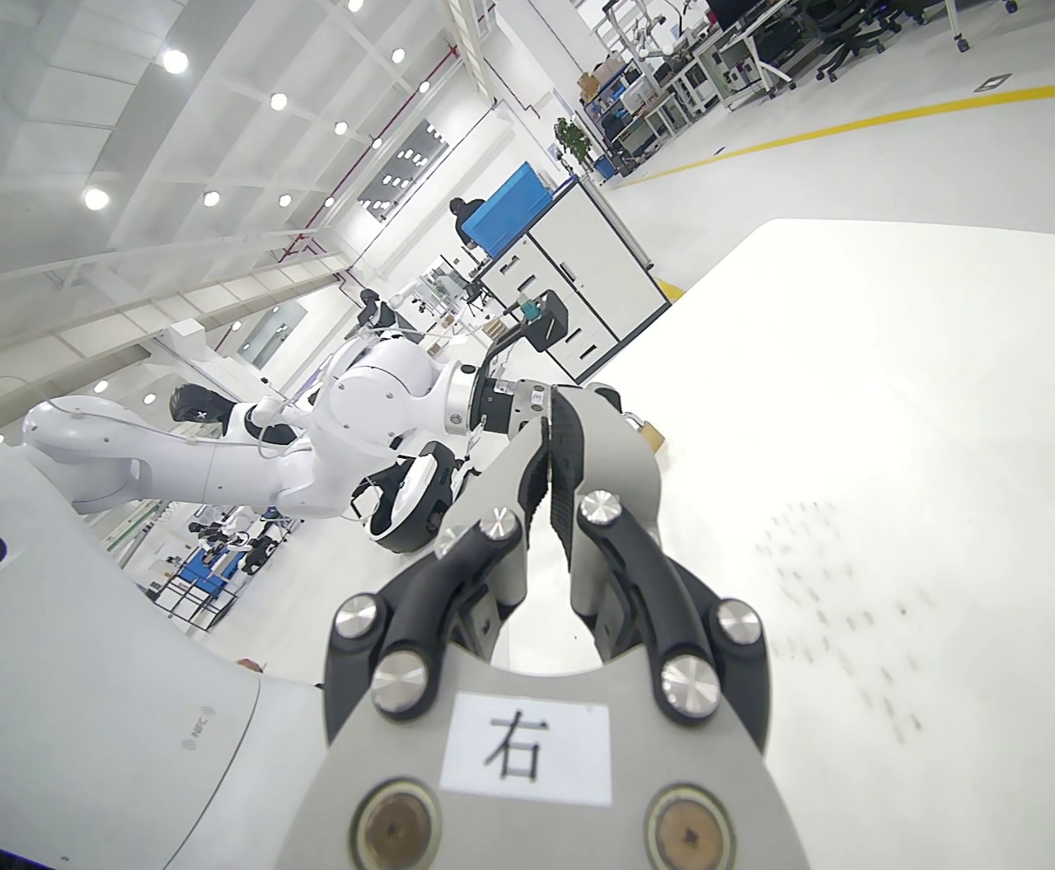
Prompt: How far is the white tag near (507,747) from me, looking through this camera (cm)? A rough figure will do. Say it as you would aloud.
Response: five centimetres

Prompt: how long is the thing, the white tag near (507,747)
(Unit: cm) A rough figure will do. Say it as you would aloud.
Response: two centimetres

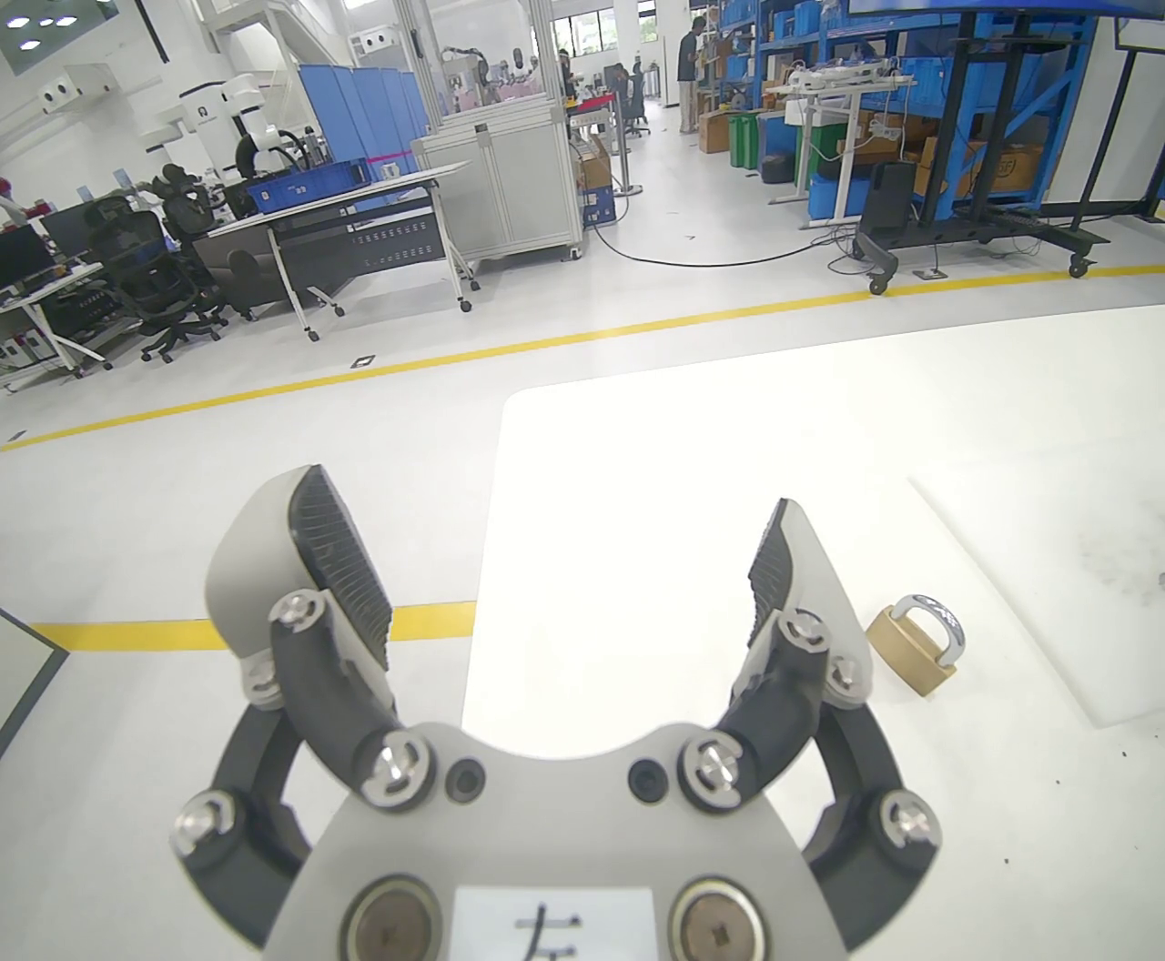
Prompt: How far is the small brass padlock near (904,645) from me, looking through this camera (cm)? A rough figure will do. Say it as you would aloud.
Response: twenty-four centimetres

